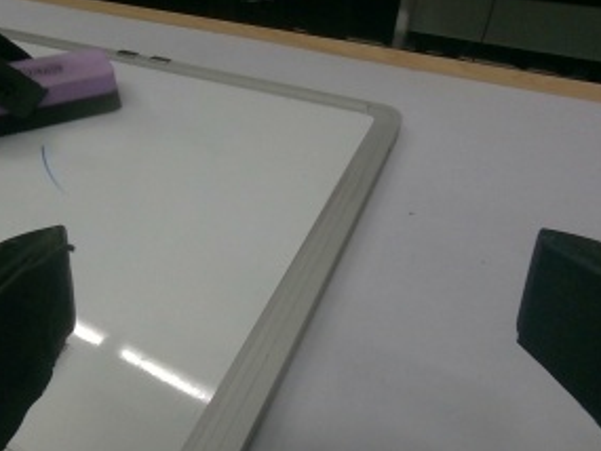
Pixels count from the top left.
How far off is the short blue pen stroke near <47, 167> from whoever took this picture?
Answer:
25.0 cm.
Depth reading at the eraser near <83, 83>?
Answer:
28.0 cm.
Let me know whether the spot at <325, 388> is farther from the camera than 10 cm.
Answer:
Yes.
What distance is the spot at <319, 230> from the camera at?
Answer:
22.5 cm.
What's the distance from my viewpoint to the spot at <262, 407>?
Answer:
15.4 cm.
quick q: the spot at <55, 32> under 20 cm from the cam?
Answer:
No.
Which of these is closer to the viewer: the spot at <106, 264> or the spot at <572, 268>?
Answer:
The spot at <572, 268>.
